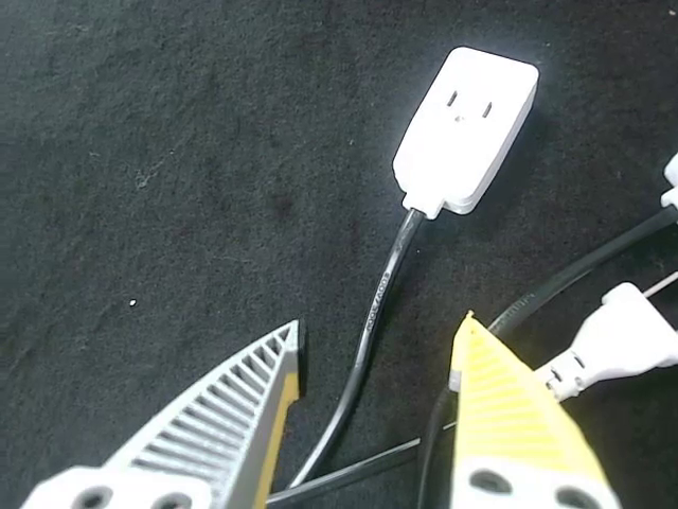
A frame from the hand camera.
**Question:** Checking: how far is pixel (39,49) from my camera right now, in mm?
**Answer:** 238

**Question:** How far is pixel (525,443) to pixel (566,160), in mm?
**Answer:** 108

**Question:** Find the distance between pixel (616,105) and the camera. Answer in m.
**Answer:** 0.159

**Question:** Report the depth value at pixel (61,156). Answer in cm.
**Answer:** 21.4

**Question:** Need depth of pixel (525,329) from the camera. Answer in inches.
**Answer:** 5.8

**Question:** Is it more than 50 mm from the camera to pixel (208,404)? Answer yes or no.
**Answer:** Yes.

